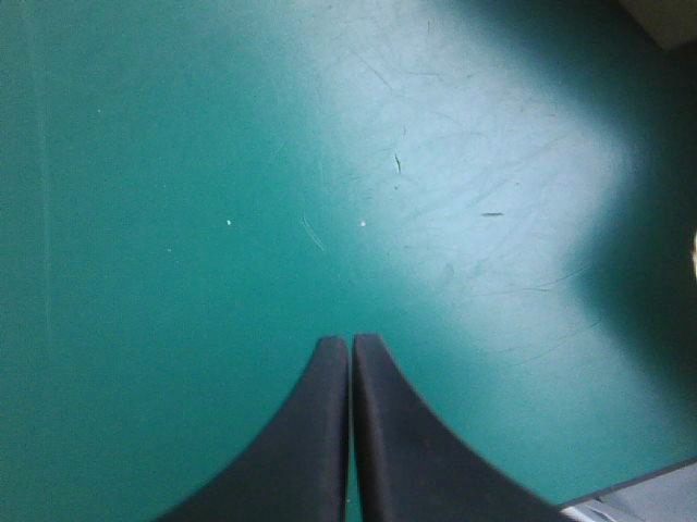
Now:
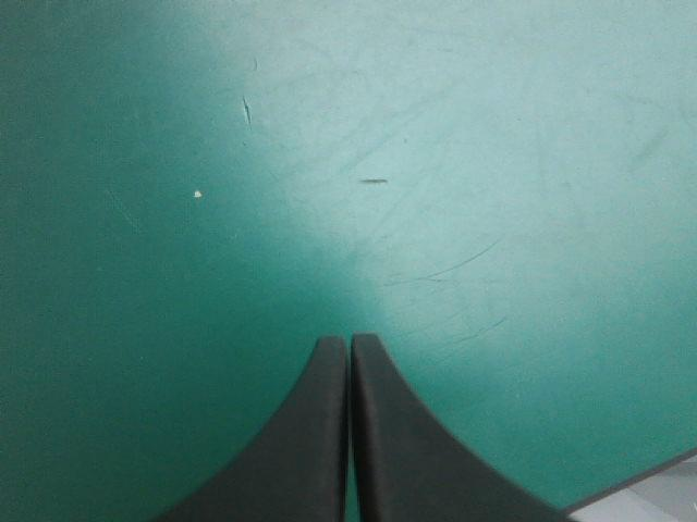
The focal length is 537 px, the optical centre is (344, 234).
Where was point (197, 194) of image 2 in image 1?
[362, 223]
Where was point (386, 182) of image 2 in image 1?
[502, 215]
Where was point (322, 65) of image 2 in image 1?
[453, 129]
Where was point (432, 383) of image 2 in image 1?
[540, 370]
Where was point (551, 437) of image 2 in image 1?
[639, 418]
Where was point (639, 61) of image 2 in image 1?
out of view
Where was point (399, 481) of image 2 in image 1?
on the gripper
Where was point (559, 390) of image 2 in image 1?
[646, 381]
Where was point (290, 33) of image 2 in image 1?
[429, 107]
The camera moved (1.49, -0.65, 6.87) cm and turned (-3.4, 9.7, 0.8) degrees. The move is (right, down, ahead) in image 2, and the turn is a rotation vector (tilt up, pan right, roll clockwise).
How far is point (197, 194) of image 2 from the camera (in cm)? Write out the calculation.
Match in image 1: (362, 223)
Lens distortion: small
With the camera's turn undone = (362, 223) rotated by (3.4, -9.7, -0.8) degrees = (270, 191)
Parallax in x = 270 - 197 = 73 px
Pixels from centre = 270 - 344 = -74 px
Depth = (focal length * move right - pixels from centre * move ahead) / parallax = (537 * 1.49 - (-74) * 6.87) / 73 = (800.13 - (-508.38)) / 73 = 1308.51 / 73 = 17.9 cm
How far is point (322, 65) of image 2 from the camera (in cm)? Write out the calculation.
Match in image 1: (453, 129)
Lens distortion: small
With the camera's turn undone = (453, 129) rotated by (3.4, -9.7, -0.8) degrees = (360, 97)
Parallax in x = 360 - 322 = 38 px
Pixels from centre = 360 - 344 = 16 px
Depth = (focal length * move right - pixels from centre * move ahead) / parallax = (537 * 1.49 - 16 * 6.87) / 38 = (800.13 - 109.92) / 38 = 690.21 / 38 = 18.2 cm
